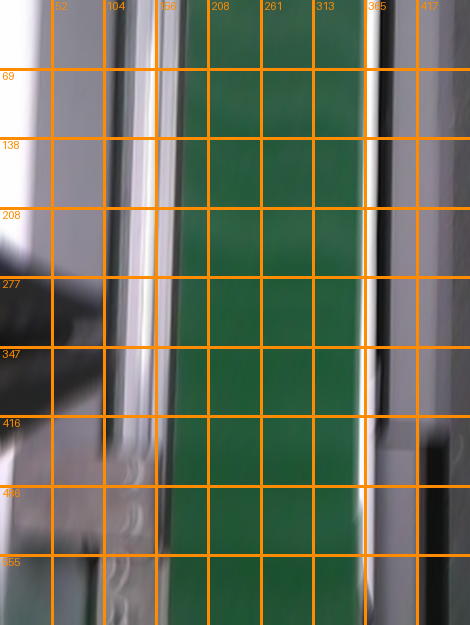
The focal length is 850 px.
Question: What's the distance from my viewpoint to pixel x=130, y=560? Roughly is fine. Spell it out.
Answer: twenty-nine centimetres

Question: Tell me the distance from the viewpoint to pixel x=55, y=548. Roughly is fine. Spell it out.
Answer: thirty-four centimetres

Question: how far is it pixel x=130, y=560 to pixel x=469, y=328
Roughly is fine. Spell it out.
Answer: thirty-four centimetres

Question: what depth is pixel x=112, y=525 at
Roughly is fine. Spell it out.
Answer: thirty centimetres

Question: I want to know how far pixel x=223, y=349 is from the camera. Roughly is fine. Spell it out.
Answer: thirty-two centimetres

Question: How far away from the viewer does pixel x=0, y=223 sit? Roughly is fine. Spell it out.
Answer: thirty-three centimetres

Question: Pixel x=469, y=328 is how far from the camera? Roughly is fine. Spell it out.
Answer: fifty-six centimetres

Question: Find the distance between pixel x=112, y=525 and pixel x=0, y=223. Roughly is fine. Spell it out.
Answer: twelve centimetres

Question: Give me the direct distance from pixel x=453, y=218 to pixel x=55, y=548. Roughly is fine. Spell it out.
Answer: thirty-five centimetres

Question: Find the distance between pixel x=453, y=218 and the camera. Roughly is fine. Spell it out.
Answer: fifty-seven centimetres

